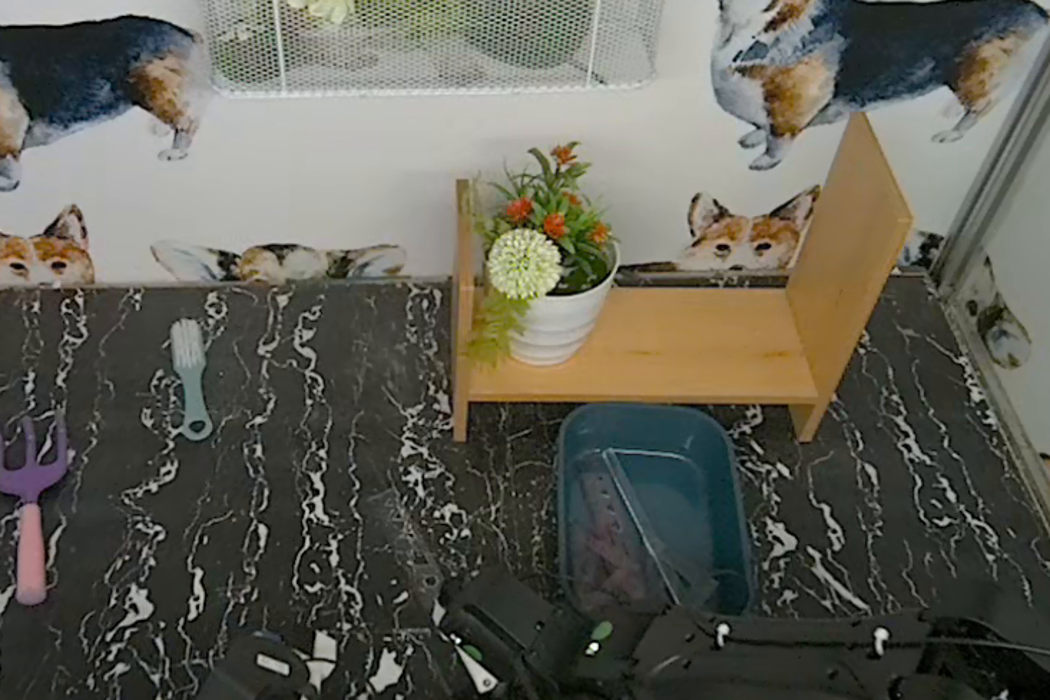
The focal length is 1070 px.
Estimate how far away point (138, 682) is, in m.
0.936
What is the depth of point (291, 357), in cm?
117.6
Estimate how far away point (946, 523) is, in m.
1.037
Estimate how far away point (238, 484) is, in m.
1.066
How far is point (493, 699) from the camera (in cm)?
78.4
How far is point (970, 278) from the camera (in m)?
1.251
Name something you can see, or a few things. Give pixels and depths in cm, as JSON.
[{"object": "teal plastic storage box", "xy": [653, 498], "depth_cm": 105.6}, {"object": "pink straight stencil ruler", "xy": [616, 566], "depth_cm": 99.8}, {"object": "smoky large triangle ruler", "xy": [628, 561], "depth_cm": 99.8}, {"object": "purple pink garden rake", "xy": [32, 563], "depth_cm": 99.6}, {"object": "wooden desk shelf", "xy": [800, 341], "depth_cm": 109.1}, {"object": "potted flower white pot", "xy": [547, 261], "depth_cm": 93.4}]
